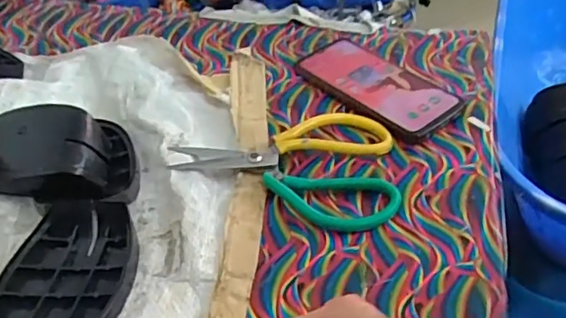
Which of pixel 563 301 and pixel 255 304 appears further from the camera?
pixel 563 301

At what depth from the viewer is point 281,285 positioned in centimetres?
40.1

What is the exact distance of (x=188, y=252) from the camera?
1.349 feet

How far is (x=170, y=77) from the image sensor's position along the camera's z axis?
1.814ft

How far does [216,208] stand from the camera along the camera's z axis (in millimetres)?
447

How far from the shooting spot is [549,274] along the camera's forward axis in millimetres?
655

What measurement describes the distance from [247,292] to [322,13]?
1536 mm

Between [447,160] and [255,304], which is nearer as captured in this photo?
[255,304]

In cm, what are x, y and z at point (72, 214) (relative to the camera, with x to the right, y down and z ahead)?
(-15.9, 4.2, 42.8)

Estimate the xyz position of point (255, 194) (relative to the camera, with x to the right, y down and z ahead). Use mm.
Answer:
(-22, 29, 457)

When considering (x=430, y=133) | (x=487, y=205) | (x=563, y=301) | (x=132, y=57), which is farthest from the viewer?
(x=563, y=301)

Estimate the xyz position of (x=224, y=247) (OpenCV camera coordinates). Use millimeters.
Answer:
(-42, 64, 411)

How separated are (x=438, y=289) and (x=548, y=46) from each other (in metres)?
0.74

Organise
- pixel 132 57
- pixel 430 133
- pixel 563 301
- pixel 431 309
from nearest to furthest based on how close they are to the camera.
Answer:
pixel 431 309, pixel 430 133, pixel 132 57, pixel 563 301

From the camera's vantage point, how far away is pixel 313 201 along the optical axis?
1.508 ft

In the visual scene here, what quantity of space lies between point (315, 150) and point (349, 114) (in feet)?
0.18

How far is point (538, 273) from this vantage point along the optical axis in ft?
2.15

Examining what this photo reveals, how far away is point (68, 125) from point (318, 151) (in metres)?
0.22

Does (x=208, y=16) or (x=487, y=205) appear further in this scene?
(x=208, y=16)

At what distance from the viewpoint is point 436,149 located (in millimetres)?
498

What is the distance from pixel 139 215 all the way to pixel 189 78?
169 mm

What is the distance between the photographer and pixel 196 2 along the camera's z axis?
1.93 metres

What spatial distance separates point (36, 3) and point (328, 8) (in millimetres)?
1227
